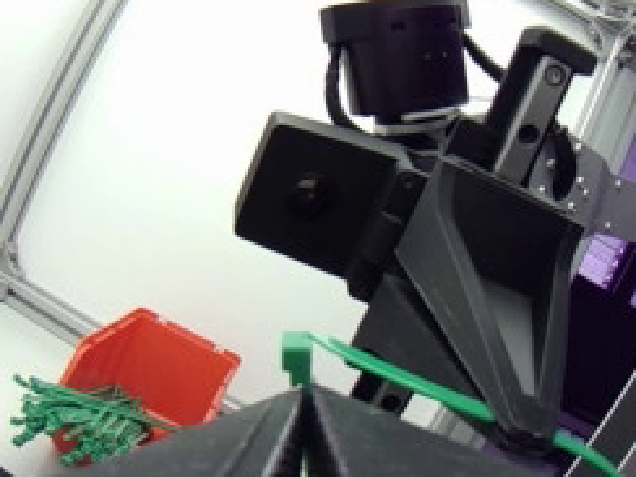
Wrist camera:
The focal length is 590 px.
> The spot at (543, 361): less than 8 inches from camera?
yes
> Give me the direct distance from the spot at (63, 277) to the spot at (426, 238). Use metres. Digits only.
0.790
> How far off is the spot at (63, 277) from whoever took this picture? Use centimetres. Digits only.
82.7
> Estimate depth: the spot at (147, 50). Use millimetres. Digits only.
809
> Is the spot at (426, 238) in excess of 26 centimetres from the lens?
no
